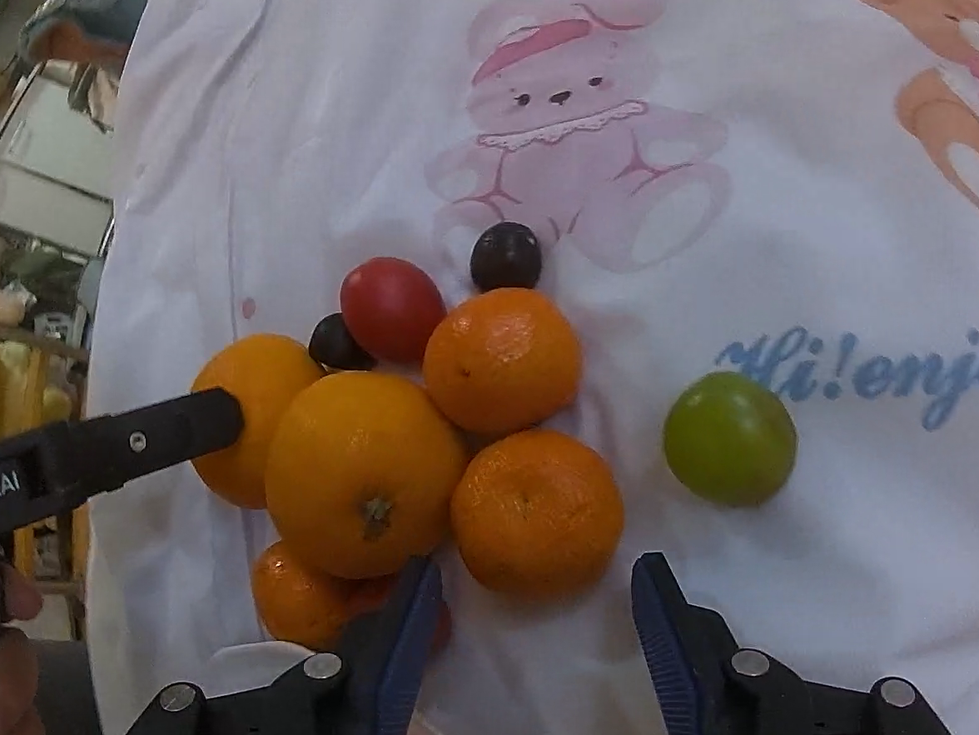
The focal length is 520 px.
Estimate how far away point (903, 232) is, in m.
0.105
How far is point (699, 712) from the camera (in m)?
0.067
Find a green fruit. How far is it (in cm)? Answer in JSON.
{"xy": [730, 437], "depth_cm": 10.6}
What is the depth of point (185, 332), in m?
0.209
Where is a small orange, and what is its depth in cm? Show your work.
Pixel: (504, 355)
Edge pixels: (435, 402), (568, 322)
Size in the image = √((568 − 435)² + (402 − 322)²) = 155 px
Actual size ≈ 4.1 cm
Depth = focal length × actual size / size in the image = 520 × 4.1 / 155 = 13.8 cm
